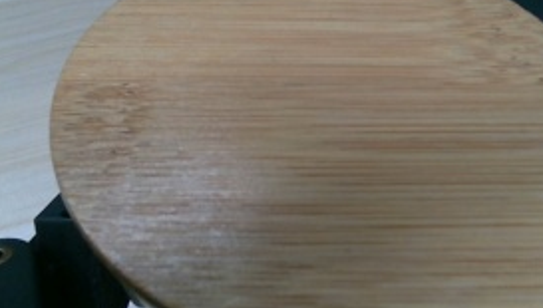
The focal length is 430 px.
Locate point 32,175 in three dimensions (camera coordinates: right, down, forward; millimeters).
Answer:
(-116, 11, 206)

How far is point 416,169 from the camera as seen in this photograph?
0.065 meters

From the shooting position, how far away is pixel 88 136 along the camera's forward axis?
67 millimetres

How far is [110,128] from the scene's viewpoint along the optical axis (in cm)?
6.8

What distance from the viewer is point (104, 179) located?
0.063 meters

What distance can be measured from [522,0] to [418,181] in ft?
0.912

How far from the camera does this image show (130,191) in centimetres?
6.2

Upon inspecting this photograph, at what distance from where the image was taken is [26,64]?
0.264 m

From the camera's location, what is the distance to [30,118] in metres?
0.233

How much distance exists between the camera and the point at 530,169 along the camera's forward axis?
2.61 inches

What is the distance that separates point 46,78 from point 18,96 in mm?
20

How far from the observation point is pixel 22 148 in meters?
0.218

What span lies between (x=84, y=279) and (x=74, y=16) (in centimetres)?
27.7

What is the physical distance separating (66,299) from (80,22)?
0.267m

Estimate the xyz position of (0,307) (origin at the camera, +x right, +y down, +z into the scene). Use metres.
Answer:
(-0.039, 0.022, 0.062)

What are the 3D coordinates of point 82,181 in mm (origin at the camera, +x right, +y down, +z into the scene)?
(-28, 4, 62)
